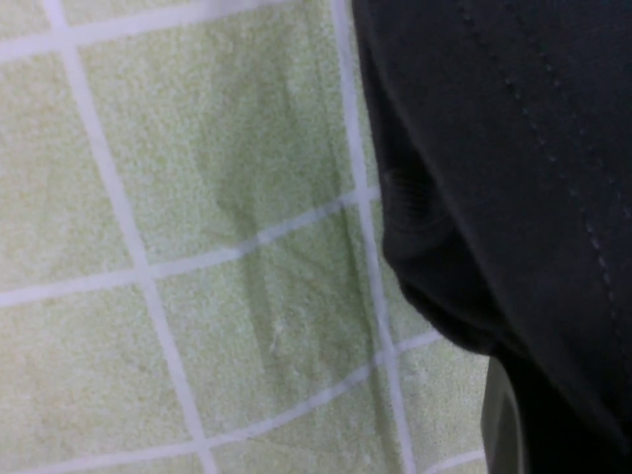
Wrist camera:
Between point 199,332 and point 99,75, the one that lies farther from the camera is point 199,332.
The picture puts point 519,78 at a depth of 3.4 in.
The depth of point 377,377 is 5.2 in.
